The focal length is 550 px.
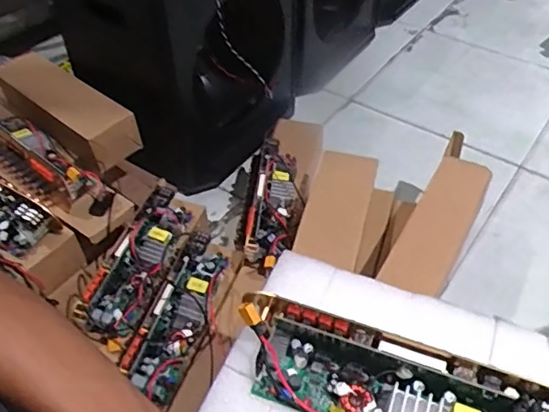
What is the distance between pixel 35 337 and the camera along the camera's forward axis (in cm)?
29.0

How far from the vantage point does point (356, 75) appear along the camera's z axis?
129.1cm

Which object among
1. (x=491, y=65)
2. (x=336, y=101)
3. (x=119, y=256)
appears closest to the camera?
(x=119, y=256)

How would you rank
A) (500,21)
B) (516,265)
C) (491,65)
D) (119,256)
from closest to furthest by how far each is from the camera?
(119,256) → (516,265) → (491,65) → (500,21)

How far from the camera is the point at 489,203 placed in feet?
3.360

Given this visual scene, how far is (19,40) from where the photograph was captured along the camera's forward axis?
125.6 cm

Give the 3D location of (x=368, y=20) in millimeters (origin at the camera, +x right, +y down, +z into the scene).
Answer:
(236, -465, 1384)

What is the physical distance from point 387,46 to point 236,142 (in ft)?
1.641

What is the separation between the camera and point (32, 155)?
83.9 centimetres

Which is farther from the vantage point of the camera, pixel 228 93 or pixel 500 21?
pixel 500 21

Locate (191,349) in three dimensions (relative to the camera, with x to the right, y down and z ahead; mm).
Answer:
(-112, 195, 746)

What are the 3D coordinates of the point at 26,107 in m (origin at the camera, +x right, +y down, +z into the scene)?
(-0.436, -0.173, 0.963)

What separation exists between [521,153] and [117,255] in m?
0.851

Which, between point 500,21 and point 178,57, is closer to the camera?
point 178,57

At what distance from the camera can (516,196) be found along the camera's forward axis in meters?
1.039

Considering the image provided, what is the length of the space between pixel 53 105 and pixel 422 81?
82.1 cm

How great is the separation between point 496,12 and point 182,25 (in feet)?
3.109

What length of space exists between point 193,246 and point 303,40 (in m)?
0.637

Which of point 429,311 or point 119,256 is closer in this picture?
point 429,311

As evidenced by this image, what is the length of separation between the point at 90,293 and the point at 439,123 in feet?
2.730

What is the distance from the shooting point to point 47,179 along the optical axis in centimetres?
80.6

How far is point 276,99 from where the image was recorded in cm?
112.0

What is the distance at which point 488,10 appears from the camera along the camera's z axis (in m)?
1.516
